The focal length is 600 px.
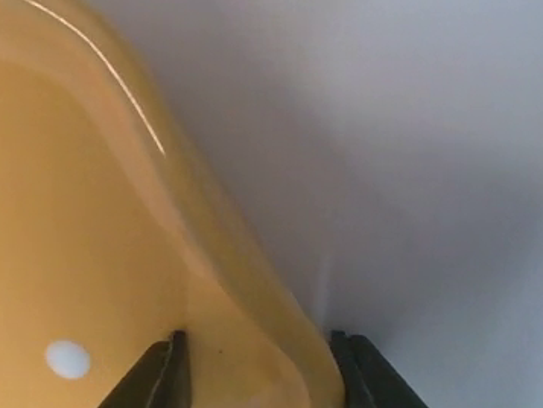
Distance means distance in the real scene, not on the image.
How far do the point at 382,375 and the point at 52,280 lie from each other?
0.192ft

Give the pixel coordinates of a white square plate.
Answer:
[400,67]

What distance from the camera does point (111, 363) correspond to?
4.12 inches

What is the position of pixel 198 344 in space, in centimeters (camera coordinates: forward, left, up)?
(9.8, 1.2, -2.3)

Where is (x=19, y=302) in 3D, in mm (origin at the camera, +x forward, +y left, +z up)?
(106, 45, -18)

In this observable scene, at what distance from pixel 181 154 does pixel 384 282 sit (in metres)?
0.04

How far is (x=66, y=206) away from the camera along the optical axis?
9.7cm

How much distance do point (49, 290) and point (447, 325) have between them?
67 mm

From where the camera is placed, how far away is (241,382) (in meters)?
0.10

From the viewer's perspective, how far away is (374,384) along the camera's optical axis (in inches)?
2.94

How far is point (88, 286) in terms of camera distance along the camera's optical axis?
101 mm

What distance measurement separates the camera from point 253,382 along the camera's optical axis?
0.10 m

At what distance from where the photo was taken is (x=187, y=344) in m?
0.09

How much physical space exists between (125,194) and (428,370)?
0.06 m

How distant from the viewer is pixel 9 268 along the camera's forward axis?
104 millimetres
